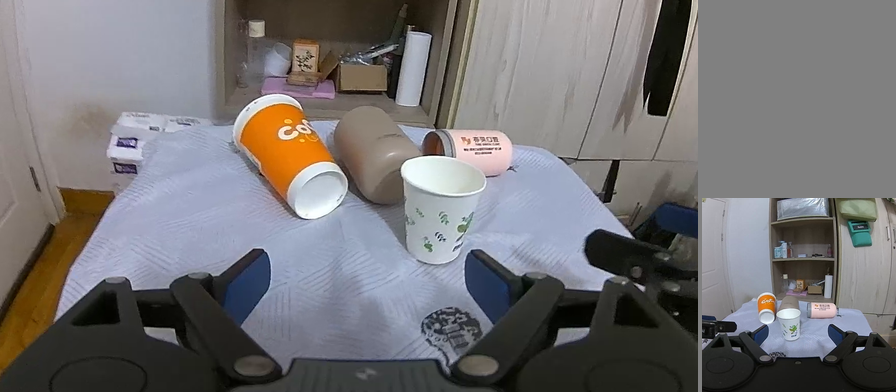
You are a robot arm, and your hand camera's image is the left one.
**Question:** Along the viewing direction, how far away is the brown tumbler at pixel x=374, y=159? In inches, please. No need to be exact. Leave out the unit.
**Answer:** 15

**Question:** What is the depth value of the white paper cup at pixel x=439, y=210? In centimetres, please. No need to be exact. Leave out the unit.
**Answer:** 30

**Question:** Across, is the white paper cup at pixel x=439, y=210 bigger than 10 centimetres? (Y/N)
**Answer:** N

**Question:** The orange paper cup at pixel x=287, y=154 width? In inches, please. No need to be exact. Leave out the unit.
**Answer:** 3

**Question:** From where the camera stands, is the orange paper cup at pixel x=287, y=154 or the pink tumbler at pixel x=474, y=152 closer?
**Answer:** orange paper cup

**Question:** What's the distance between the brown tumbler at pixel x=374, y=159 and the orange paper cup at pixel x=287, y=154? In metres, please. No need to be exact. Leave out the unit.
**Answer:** 0.08

